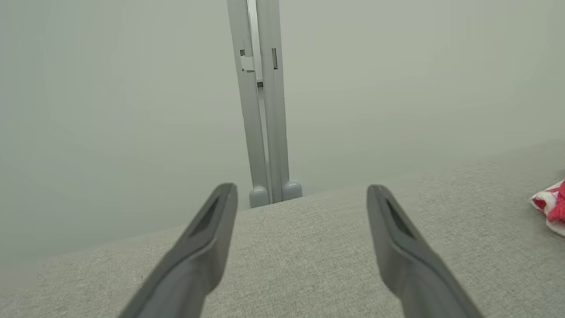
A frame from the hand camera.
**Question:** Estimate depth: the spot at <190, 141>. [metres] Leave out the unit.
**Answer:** 0.588

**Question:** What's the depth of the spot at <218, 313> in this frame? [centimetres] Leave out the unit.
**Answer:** 21.2

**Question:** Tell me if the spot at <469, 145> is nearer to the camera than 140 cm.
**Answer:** yes

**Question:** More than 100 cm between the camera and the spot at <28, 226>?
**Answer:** no

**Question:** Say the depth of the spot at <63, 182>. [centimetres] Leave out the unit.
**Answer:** 54.7

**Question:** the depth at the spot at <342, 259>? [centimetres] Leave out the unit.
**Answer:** 25.0

